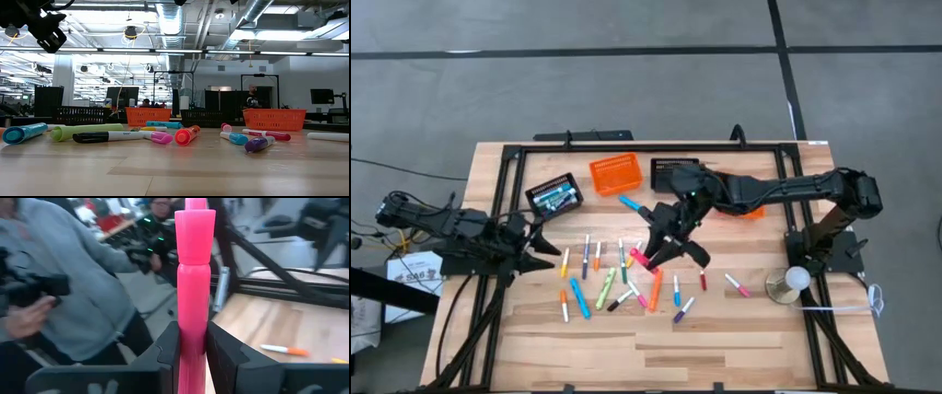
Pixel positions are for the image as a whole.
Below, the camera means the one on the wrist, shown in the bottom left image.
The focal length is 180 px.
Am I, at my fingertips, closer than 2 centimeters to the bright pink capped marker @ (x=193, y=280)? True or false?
false
